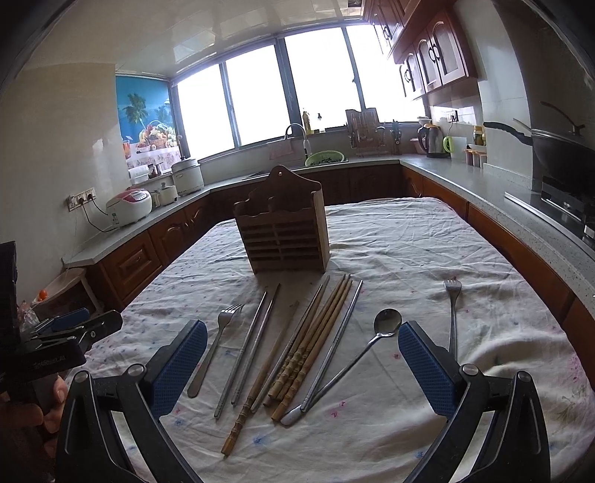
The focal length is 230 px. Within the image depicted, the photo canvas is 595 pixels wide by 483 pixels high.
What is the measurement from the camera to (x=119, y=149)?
1248 millimetres

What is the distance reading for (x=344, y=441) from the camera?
0.143 metres

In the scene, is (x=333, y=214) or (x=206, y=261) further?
(x=333, y=214)

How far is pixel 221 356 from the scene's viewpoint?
25.9 centimetres

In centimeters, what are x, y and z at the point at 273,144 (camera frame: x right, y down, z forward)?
(-26.8, -102.4, 194.3)

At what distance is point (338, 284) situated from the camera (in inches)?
13.91

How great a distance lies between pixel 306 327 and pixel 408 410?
164mm

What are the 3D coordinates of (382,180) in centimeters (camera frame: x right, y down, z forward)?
(53.3, -49.5, 140.0)

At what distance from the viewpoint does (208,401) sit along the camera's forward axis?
0.645ft

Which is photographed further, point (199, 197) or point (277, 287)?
point (199, 197)

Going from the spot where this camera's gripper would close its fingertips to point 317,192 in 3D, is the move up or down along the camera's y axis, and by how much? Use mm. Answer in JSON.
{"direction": "up", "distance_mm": 137}

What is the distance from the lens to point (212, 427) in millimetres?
167

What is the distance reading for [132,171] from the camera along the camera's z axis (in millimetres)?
1419

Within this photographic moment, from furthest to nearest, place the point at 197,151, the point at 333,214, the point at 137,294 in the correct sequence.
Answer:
the point at 197,151
the point at 137,294
the point at 333,214

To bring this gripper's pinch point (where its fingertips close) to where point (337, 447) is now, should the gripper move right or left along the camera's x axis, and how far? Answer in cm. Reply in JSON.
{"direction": "right", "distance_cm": 2.8}

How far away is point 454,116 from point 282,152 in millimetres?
1538

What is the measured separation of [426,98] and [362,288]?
225.6 cm

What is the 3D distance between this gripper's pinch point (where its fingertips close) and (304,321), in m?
0.172

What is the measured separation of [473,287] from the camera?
266 millimetres

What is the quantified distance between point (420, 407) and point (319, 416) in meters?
0.093

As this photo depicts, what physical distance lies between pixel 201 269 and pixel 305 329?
32.6 cm

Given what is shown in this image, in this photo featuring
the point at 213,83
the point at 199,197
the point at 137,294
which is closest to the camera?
the point at 137,294

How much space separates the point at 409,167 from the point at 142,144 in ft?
7.427

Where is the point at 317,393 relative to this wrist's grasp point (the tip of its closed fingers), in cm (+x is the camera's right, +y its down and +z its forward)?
(1.4, 10.0, 6.7)

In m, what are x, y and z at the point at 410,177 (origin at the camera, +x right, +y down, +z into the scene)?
(0.617, -0.443, 1.151)

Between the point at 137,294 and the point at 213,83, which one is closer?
the point at 137,294

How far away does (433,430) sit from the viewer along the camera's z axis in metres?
0.126
